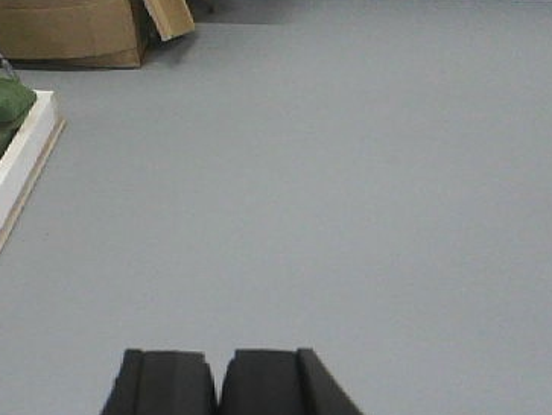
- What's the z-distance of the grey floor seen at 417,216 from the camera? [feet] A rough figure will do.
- 5 feet.
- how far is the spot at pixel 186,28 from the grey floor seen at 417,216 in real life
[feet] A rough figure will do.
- 3 feet.
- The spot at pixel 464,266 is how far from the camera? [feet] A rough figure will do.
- 5 feet.
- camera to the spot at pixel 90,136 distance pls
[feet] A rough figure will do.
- 6 feet.
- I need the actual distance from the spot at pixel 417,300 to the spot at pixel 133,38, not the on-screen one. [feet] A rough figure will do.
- 4 feet.
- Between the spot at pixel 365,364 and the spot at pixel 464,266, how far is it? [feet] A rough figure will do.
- 1 foot.
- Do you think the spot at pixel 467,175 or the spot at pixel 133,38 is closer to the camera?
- The spot at pixel 467,175.
